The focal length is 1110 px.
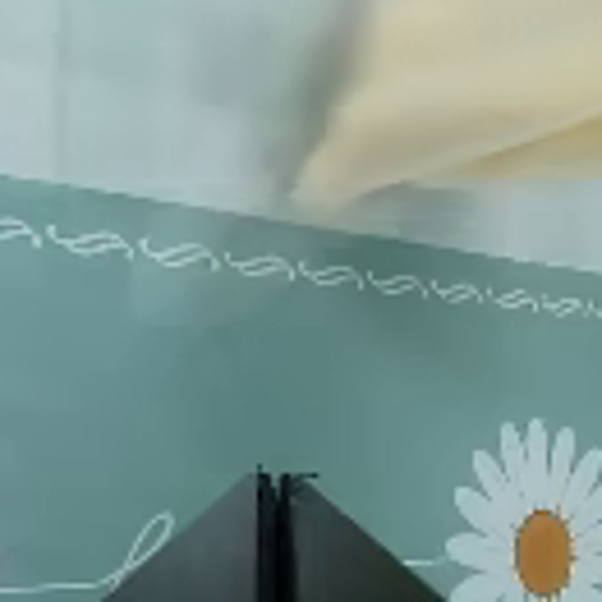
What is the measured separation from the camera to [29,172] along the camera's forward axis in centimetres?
37.2

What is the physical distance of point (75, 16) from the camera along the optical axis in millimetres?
392

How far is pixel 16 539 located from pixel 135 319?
0.086m

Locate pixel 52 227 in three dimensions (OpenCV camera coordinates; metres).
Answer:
(-0.084, -0.025, 0.373)

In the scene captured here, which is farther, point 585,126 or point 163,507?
point 585,126

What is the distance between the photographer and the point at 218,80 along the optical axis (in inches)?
16.77

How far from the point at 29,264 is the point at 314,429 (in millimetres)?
129

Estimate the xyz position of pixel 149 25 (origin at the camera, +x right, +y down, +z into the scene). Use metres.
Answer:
(-0.056, -0.102, 0.411)

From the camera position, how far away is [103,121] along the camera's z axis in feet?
1.287

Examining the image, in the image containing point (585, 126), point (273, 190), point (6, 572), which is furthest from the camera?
point (585, 126)

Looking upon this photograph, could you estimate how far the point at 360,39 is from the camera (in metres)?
0.475

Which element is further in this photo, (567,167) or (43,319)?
(567,167)

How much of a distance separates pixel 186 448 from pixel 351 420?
7.8 centimetres

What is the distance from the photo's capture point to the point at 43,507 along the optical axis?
0.354m

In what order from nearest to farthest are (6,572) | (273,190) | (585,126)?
(6,572) < (273,190) < (585,126)

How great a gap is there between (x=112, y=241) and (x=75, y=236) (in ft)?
0.046

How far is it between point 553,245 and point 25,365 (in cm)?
27.8

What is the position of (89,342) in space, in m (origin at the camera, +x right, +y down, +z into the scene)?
(-0.072, 0.014, 0.374)

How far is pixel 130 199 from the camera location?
1.291 ft

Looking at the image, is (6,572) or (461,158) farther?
(461,158)

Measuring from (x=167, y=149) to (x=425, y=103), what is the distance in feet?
0.456

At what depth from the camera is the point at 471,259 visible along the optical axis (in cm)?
49.6

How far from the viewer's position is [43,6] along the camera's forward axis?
0.385 metres
